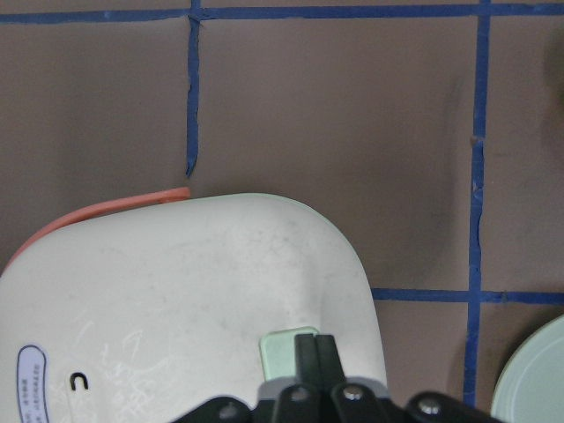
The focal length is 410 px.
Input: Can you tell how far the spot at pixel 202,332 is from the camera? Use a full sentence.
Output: In camera coordinates, the spot at pixel 202,332 has a depth of 17.2 centimeters.
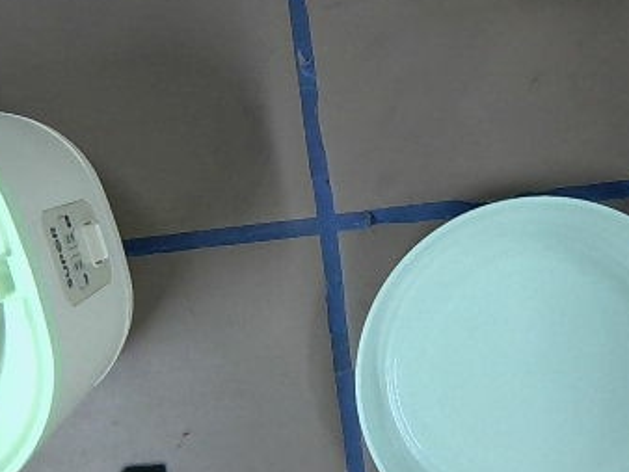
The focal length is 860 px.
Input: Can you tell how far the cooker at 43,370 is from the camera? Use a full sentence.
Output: In camera coordinates, the cooker at 43,370 has a depth of 33.7 centimeters.
